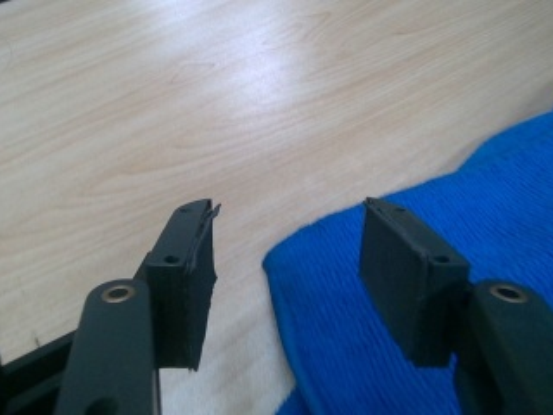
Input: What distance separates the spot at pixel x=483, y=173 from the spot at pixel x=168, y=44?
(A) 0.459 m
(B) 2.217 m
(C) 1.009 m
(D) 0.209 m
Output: (D) 0.209 m
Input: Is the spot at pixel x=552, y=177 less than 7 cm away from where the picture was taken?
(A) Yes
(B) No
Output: (B) No
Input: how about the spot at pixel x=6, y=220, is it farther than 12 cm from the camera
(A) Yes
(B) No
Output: (A) Yes
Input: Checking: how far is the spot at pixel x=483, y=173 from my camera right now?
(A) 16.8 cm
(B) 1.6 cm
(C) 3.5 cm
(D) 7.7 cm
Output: (A) 16.8 cm
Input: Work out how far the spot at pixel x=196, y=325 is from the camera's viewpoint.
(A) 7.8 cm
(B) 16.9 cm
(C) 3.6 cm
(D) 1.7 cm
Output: (A) 7.8 cm
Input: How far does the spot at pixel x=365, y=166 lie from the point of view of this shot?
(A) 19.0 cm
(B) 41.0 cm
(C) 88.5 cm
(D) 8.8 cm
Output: (A) 19.0 cm
